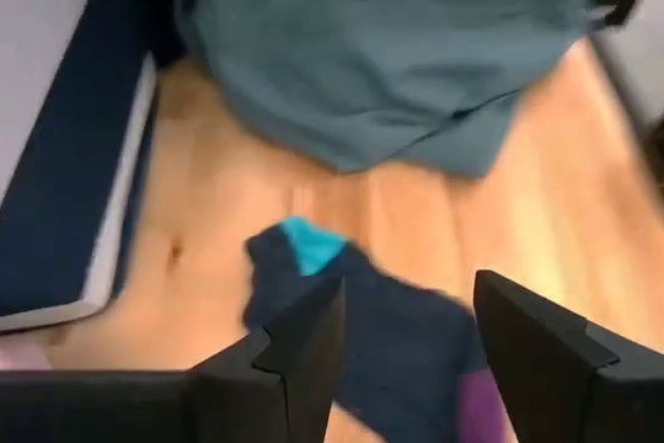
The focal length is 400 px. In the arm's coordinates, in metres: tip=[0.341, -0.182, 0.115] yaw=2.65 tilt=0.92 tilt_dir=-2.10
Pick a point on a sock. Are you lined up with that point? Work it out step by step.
Sock: pixel (381, 332)
Spot straight below the gripper: (382, 379)
Offset right in the image ≈ 0.000 m
Offset up in the image ≈ 0.024 m
Image right, in the arm's axes = (cos(yaw), sin(yaw)) = (cos(2.65), sin(2.65)) = (-0.882, 0.472)
Image up, in the arm's axes = (-sin(yaw), cos(yaw)) = (-0.472, -0.882)
Move = offset right * image right + offset up * image up = 0.000 * (-0.882, 0.472) + 0.024 * (-0.472, -0.882) = (-0.011, -0.021) m
New position = tip + move = (0.341, -0.182) + (-0.011, -0.021) = (0.330, -0.203) m
Length of the move = sqrt((-0.011)^2 + (-0.021)^2) = 0.024 m
Lined up (within 0.02 m)? 0.024 >= 0.02, so no
